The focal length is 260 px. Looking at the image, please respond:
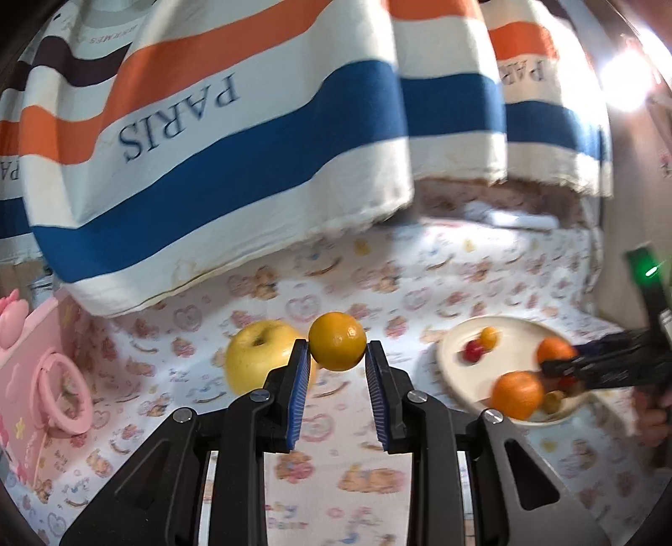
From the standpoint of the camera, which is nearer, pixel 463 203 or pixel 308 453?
pixel 308 453

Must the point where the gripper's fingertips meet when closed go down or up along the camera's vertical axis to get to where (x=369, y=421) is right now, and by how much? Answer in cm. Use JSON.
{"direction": "down", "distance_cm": 9.0}

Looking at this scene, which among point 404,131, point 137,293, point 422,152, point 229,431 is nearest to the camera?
point 229,431

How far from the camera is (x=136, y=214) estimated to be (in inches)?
7.00

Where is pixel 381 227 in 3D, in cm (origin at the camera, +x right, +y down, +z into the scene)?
(5.2, -5.9, 28.0)

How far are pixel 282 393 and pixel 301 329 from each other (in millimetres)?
208

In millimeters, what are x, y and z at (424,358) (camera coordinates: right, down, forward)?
(106, 92, 280)

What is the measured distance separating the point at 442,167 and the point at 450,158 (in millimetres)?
14

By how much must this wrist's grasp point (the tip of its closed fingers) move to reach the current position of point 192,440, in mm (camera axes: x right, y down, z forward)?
(-40, 11, -76)

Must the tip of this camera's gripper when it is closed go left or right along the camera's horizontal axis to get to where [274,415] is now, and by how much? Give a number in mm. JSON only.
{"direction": "left", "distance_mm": 19}

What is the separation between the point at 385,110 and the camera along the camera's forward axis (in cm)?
14.3

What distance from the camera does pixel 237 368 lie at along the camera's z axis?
0.193 meters

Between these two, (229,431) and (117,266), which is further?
(117,266)

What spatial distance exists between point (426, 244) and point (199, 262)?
0.228m

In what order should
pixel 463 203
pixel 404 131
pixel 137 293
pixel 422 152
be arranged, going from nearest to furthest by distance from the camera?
pixel 404 131
pixel 137 293
pixel 422 152
pixel 463 203

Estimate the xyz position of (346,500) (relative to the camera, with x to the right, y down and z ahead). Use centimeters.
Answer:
(0.8, 15.4, 13.2)

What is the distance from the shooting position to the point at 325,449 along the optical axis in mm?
178

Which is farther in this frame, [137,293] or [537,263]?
[537,263]

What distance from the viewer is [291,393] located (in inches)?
3.08

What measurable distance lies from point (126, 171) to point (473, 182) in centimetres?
50.6

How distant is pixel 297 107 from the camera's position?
17.4 cm

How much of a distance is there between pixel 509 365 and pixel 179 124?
16.62 inches

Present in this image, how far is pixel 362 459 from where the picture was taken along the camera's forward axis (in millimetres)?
166

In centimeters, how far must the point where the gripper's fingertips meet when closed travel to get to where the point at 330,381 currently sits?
14.7

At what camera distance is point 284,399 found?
75mm

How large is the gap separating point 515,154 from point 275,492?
0.477 metres

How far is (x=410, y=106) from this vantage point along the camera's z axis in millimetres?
195
